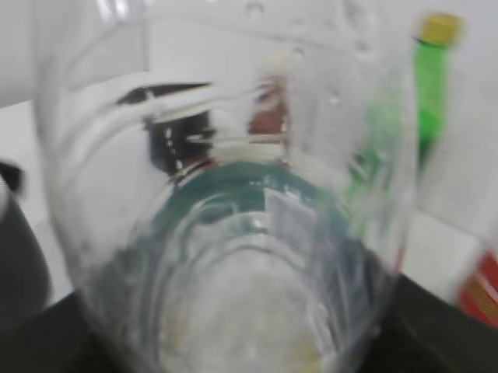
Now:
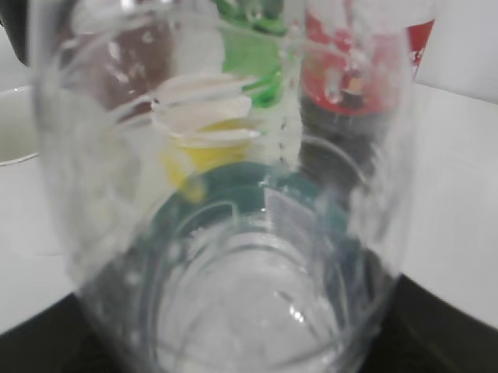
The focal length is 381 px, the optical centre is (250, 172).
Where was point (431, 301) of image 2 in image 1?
on the gripper
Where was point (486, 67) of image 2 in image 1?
out of view
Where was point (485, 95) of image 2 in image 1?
out of view
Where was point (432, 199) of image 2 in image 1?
out of view
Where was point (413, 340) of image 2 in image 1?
on the gripper
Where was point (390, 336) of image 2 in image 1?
on the gripper
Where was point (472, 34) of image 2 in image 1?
out of view
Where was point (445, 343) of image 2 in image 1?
on the gripper
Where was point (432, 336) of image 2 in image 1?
on the gripper
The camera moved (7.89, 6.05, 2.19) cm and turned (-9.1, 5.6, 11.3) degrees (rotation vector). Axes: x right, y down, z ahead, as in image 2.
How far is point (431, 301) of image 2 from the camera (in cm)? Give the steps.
Same point in image 1: it moves with the camera, so can't triangulate
Depth ≈ 7.6 cm
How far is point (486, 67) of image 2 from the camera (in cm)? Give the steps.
Same point in image 1: out of view, so can't triangulate
Depth ≈ 40.4 cm
